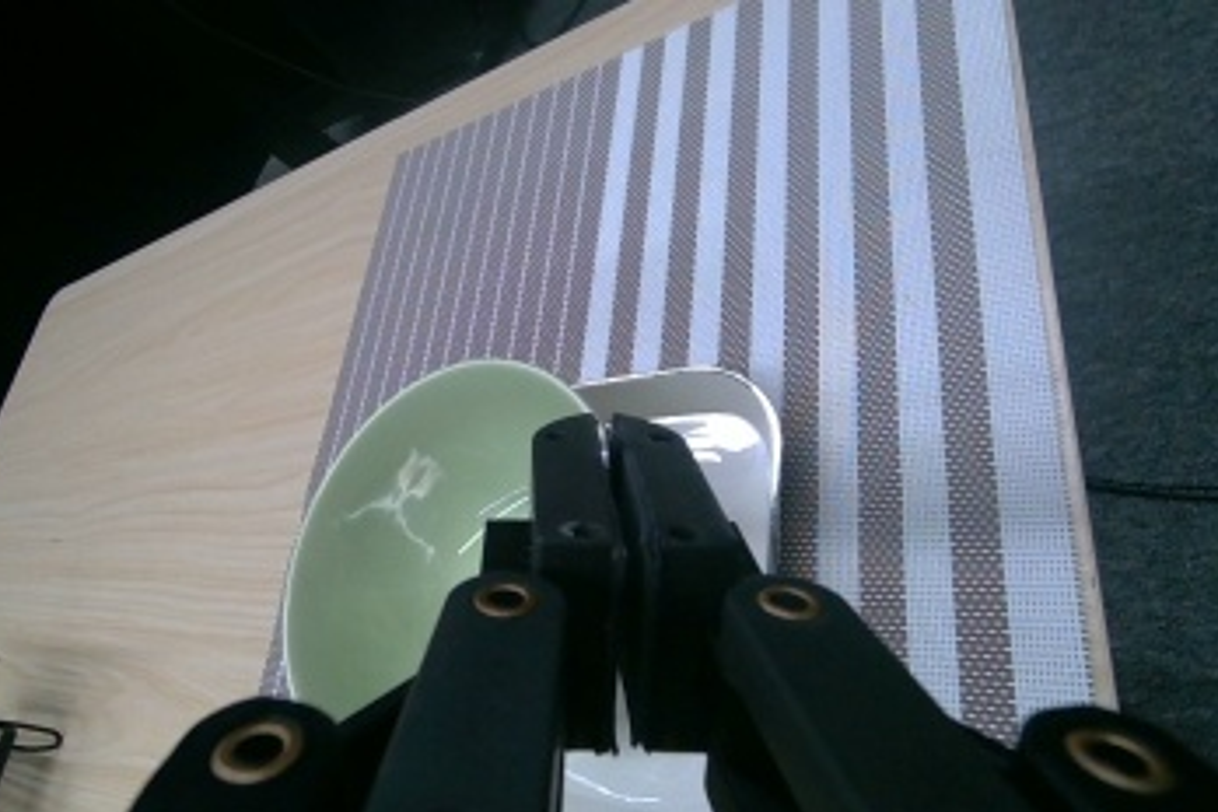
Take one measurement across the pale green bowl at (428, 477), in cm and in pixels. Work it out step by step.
Physical size ≈ 11.5 cm
Edges: (292, 680), (520, 366)
Apparent size = sqrt((520 - 292)^2 + (680 - 366)^2) = 388 px
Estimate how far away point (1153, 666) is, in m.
0.678
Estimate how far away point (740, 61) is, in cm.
31.5
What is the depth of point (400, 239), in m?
0.414
